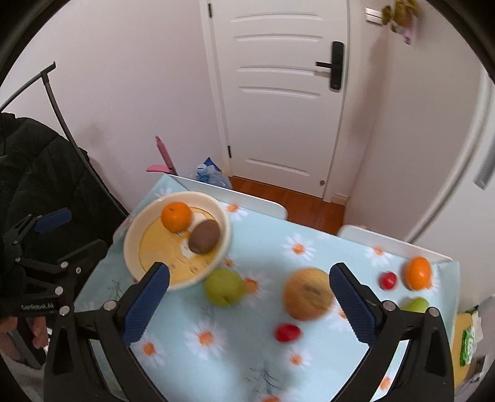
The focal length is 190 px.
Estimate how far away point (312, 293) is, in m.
0.197
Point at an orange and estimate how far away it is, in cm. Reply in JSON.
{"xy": [176, 216], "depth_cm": 30.9}
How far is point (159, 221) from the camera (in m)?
0.353
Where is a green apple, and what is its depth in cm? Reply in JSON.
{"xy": [224, 286], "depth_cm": 22.5}
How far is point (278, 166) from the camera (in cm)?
133.4
